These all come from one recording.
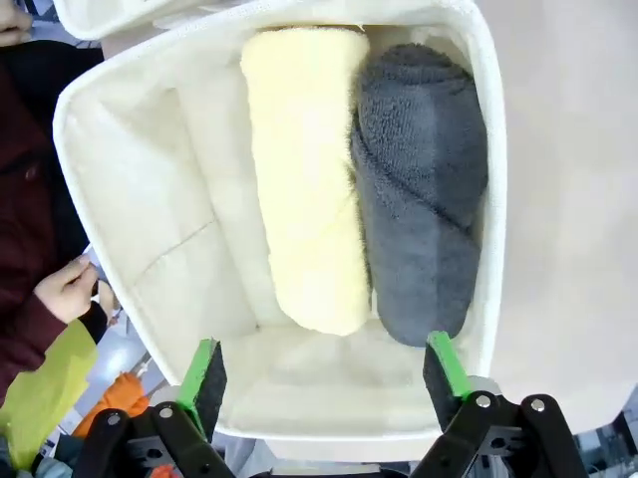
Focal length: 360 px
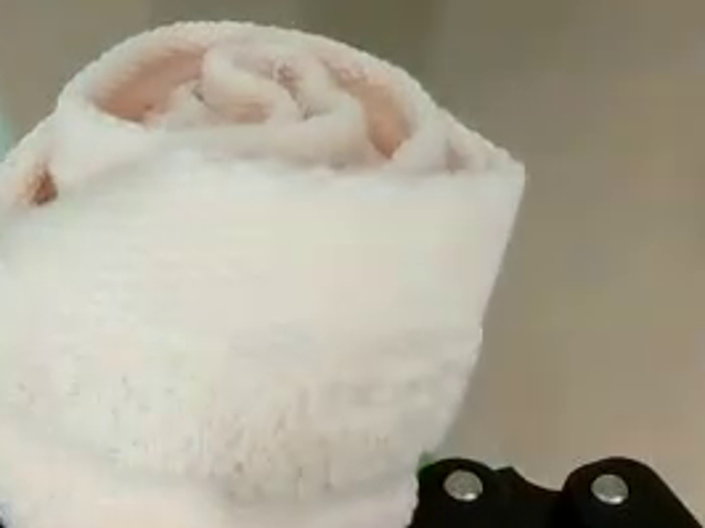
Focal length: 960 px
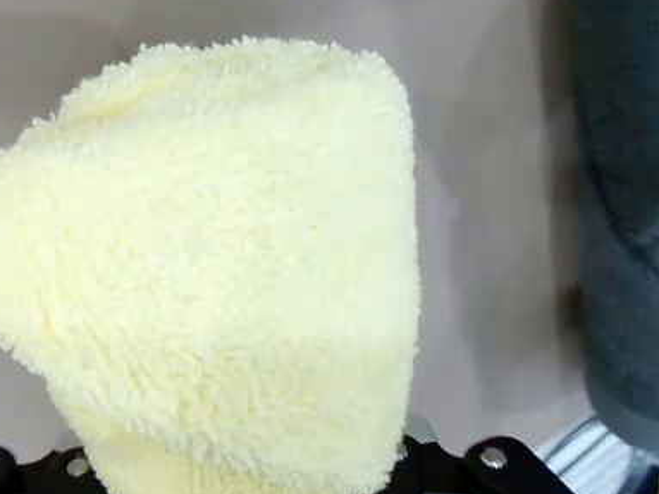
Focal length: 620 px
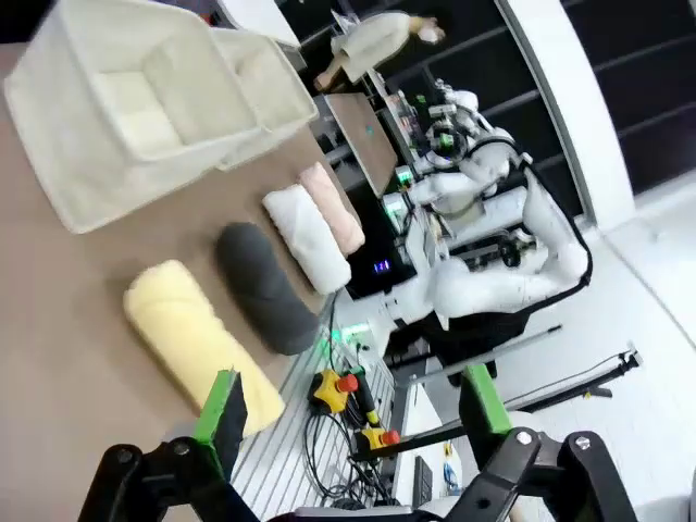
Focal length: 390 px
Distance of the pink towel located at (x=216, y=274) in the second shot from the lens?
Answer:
Approximately 87 millimetres.
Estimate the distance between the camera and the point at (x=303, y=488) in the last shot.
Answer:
Approximately 707 millimetres.
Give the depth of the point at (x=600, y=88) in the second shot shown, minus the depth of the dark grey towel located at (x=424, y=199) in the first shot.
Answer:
122 millimetres.
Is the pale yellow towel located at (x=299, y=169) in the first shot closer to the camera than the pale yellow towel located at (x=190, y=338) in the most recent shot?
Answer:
Yes.
